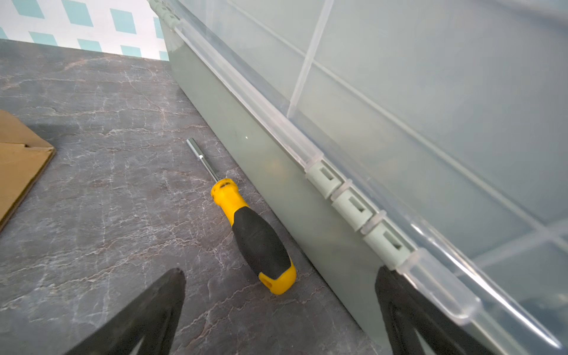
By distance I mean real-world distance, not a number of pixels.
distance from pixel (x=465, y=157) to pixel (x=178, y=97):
33.4 cm.
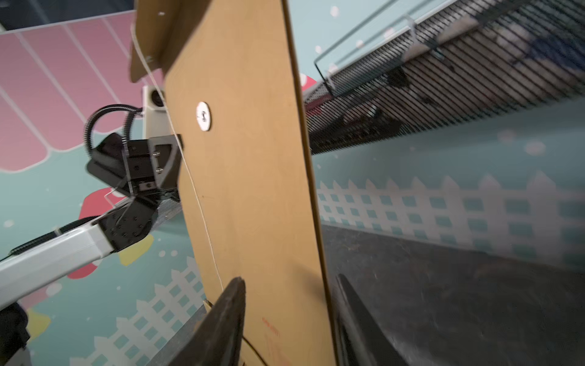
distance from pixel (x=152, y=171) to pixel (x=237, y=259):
18.4 cm.
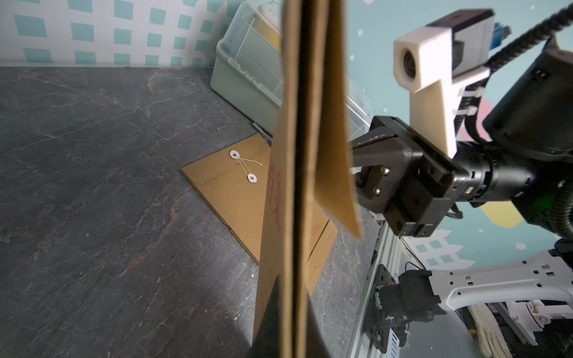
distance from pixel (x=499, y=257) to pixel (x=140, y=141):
100.0 cm.
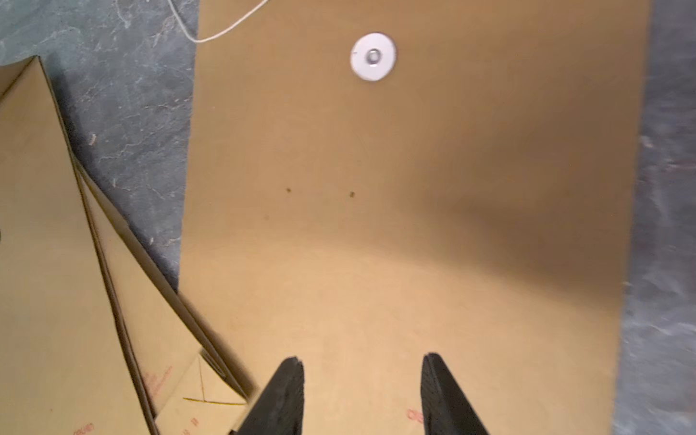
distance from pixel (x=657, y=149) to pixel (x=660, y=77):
2.9 cm.
